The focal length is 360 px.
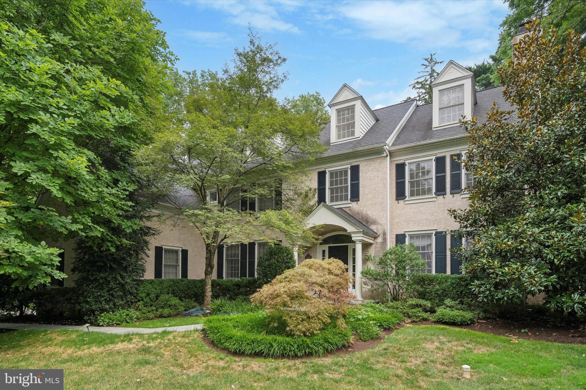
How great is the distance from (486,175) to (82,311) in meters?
12.1

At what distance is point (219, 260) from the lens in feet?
58.6

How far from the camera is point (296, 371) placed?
6.19 m

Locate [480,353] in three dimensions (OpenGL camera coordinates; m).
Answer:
(3.58, -3.03, -6.89)

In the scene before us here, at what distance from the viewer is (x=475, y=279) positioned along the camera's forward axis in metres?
9.55

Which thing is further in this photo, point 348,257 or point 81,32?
point 348,257

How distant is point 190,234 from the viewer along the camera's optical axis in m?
17.3

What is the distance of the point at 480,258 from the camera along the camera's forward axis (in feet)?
28.3

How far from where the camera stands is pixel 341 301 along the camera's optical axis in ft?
26.3

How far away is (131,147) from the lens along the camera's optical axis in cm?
1102

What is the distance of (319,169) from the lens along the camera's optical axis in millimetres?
15609

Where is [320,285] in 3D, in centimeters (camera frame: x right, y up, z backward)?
(61, -199, -790)

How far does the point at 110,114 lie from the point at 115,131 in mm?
1439

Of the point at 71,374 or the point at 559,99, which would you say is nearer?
the point at 71,374

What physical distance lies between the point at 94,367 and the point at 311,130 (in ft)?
32.0

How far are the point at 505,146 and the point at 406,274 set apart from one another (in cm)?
481

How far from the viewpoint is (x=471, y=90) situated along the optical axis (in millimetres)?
13578

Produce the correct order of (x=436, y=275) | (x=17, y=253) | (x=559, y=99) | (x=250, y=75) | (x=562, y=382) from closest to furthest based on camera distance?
(x=562, y=382) → (x=17, y=253) → (x=559, y=99) → (x=436, y=275) → (x=250, y=75)

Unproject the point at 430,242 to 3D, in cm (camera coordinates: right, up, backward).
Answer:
(493, -171, -1296)

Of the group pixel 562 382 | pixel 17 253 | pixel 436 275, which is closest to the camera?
pixel 562 382

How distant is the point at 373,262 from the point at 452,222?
10.2 feet

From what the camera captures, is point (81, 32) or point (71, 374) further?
point (81, 32)

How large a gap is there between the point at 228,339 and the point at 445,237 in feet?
27.7
